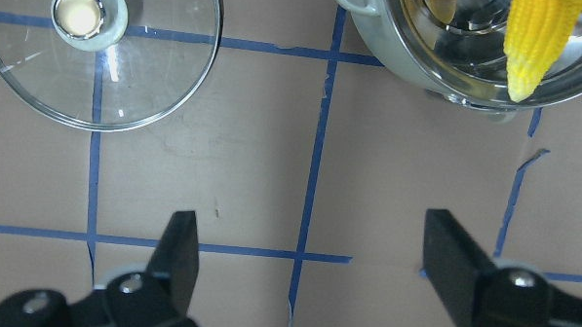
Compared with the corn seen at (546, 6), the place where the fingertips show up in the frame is lower.
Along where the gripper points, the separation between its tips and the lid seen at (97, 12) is 25.1 centimeters.
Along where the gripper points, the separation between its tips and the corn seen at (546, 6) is 12.9 centimeters.
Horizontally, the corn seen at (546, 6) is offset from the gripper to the right.
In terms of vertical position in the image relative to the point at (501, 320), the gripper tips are further up.
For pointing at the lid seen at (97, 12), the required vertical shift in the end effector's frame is up.
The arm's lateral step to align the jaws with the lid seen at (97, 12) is 17.2 centimeters to the left.
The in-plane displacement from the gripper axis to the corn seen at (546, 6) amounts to 14.2 centimeters to the right and 7.9 centimeters up.
